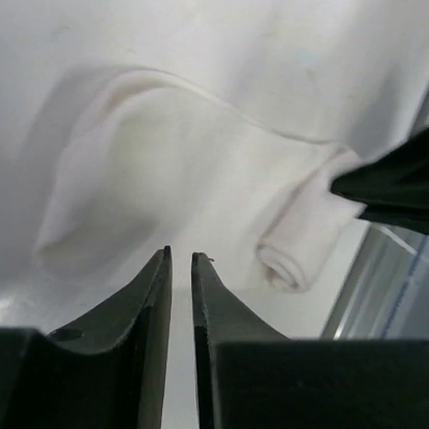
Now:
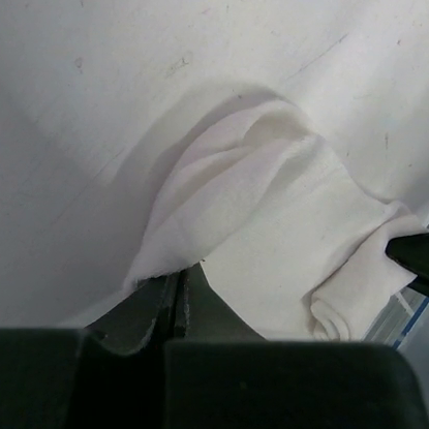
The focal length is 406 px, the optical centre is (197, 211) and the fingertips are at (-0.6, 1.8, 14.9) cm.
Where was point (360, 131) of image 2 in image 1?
[274, 70]
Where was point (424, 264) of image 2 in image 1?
[367, 190]
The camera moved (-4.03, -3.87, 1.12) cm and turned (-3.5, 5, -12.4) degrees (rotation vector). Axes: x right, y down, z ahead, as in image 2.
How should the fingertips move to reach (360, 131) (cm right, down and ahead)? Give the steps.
Match in image 1: (274, 70)
Lens distortion: small
With the camera's turn undone = (274, 70) rotated by (3.5, -5, 12.4) degrees = (271, 61)
Parallax in x = 271 - 360 = -89 px
Pixels from centre = 271 - 197 = 74 px
Depth = (focal length * move right - pixels from centre * move ahead) / parallax = (406 * (-4.03) - 74 * 1.12) / (-89) = (-1636.18 - 82.88) / (-89) = -1719.06 / (-89) = 19.3 cm
Right of the camera = (x - centre x) * depth / focal length = (360 - 197) * 19.3 / 406 = 7.7 cm
Down from the camera = (y - centre y) * depth / focal length = (131 - 211) * 19.3 / 406 = -3.8 cm
Offset = (right, down, depth) - fingertips = (7.7, -3.8, 19.3) - (-0.6, 1.8, 14.9) = (8.3, -5.6, 4.4) cm
If I closed now, would that point be between the fingertips? no
